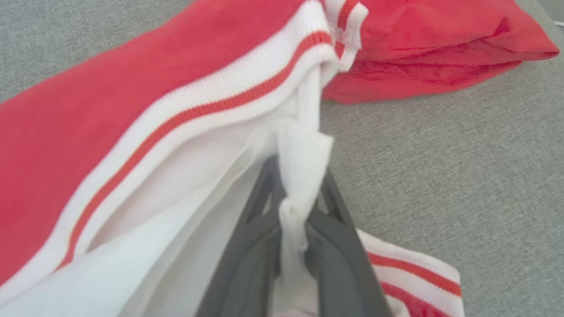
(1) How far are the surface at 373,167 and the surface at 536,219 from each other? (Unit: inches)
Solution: I'd say 3.4 in.
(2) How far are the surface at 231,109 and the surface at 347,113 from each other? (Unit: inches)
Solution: I'd say 3.0 in.
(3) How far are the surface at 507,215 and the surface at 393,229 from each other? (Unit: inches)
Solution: I'd say 2.3 in.
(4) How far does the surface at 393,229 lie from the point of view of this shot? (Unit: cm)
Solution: About 17.6 cm.
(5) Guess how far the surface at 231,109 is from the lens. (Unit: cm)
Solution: The depth is 13.7 cm.
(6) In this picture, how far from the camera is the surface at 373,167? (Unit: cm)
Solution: The surface at 373,167 sits about 18.5 cm away.
